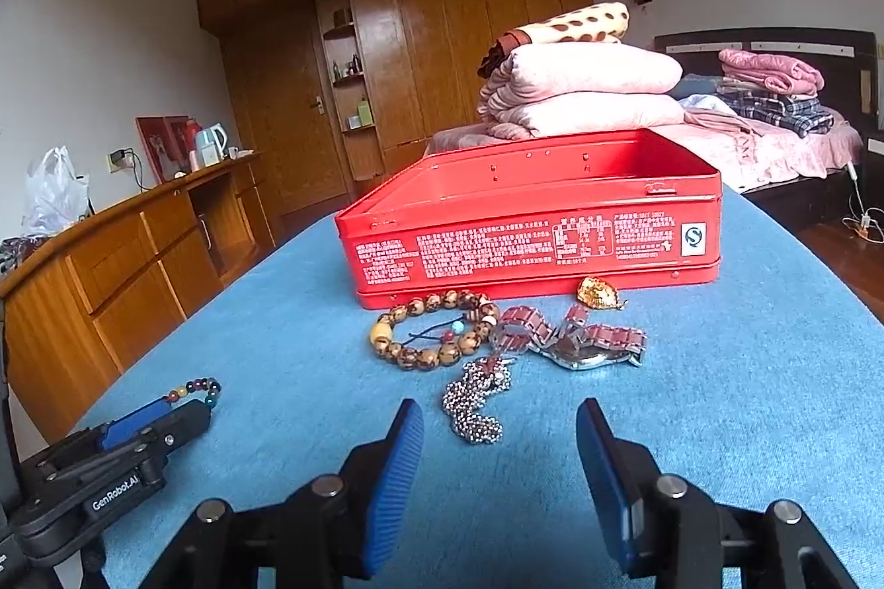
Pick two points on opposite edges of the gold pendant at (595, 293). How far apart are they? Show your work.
Actual size ≈ 2.9 cm
Endpoints: (577, 287), (624, 303)
Size in the image = √((624 − 577)² + (303 − 287)²) = 50 px
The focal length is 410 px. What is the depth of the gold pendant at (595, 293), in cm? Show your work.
Distance from the camera = focal length × actual size / size in the image = 410 × 2.9 / 50 = 23.8 cm
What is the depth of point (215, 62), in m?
2.493
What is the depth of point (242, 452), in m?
0.166
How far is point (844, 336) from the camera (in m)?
0.158
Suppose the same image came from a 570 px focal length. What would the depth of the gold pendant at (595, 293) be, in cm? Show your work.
Distance from the camera = focal length × actual size / size in the image = 570 × 2.9 / 50 = 33.1 cm
